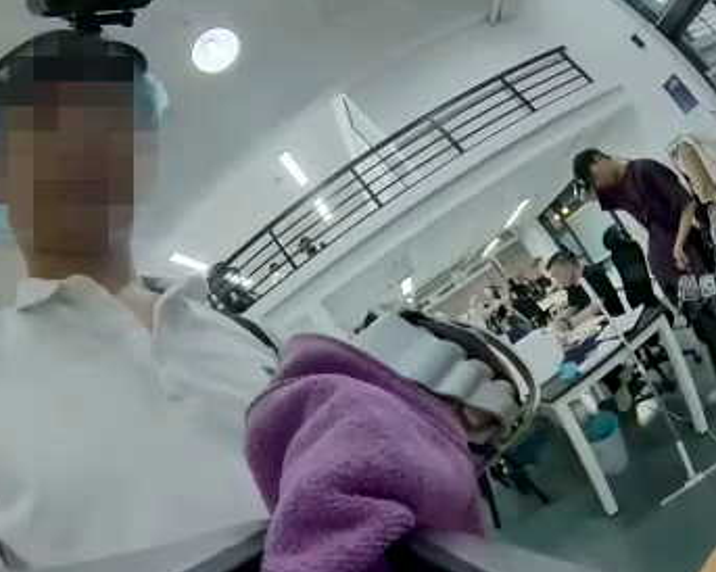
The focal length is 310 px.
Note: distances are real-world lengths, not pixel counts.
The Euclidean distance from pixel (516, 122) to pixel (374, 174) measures 6 ft.
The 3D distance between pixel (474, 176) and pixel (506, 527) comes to 12 ft.
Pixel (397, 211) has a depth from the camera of 12 ft.
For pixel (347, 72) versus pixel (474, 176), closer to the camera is pixel (474, 176).
